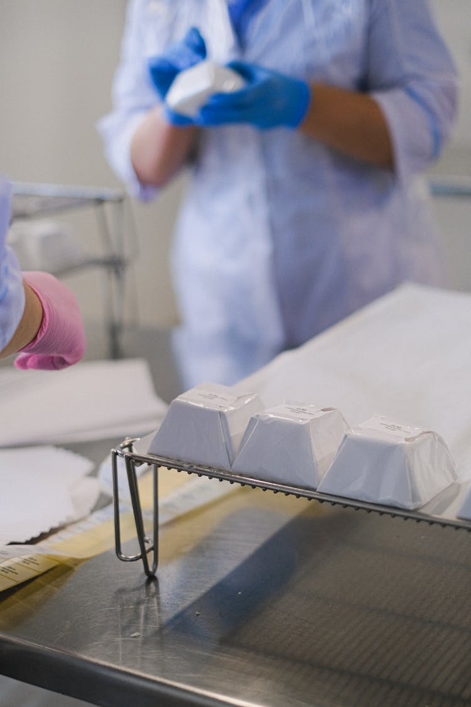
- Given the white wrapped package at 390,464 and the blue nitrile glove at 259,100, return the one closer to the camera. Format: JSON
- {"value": "white wrapped package"}
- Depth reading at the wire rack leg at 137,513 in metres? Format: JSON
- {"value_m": 1.01}
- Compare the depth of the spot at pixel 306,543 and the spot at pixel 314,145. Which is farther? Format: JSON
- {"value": "spot at pixel 314,145"}
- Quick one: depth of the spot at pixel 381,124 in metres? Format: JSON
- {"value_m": 1.55}
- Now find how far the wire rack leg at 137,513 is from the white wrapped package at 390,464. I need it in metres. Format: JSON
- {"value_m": 0.23}
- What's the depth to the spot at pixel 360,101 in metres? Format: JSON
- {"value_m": 1.56}
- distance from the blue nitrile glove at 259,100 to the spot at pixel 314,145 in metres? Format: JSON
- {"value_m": 0.17}
